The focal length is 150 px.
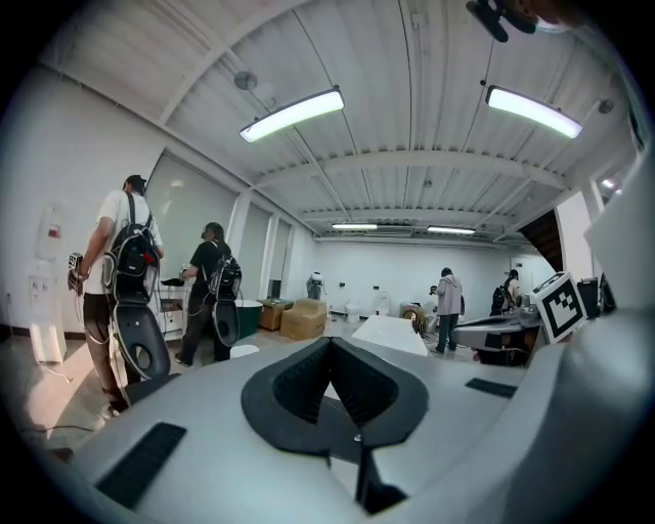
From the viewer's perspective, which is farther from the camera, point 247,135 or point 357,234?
point 357,234

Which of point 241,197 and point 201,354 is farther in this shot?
point 241,197

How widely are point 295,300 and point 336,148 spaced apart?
12.438ft

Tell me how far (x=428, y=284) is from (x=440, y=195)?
249.9 cm

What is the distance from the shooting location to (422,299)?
155.27 inches

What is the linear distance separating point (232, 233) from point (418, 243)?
177.75 inches

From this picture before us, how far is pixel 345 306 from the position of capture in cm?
422.8

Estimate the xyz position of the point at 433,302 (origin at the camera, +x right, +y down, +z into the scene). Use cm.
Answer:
(291.2, 114.9, 376.4)

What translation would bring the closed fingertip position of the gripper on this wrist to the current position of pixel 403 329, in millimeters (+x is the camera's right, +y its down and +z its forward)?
(1007, 868, 1773)

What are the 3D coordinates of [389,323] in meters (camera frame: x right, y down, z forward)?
(0.892, 0.925, 2.104)

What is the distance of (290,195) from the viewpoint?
3.307m

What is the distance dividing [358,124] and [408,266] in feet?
12.382

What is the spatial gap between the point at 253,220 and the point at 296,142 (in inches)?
72.88

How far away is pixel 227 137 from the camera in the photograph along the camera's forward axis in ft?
5.329

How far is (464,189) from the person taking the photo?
2084 millimetres

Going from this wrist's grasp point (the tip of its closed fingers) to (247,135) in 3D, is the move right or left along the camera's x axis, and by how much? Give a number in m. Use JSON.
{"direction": "left", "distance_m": 0.911}

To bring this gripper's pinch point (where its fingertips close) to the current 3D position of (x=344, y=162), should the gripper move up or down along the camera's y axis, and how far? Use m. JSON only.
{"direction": "up", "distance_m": 1.467}

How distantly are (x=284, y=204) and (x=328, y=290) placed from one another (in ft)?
9.265

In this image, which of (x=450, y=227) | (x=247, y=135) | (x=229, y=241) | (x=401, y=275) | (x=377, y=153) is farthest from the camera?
(x=401, y=275)

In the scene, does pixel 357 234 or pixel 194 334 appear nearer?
pixel 194 334

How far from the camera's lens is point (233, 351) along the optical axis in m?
0.231

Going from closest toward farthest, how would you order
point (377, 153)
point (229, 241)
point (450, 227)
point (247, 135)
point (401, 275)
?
point (247, 135), point (377, 153), point (229, 241), point (450, 227), point (401, 275)

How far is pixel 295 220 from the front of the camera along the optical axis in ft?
13.753

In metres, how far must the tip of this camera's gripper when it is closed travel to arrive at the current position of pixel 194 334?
1.786

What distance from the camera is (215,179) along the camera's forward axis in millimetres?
2110

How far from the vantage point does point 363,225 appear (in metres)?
3.706

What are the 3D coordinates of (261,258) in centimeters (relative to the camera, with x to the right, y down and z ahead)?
(-150.5, -6.4, 330.4)
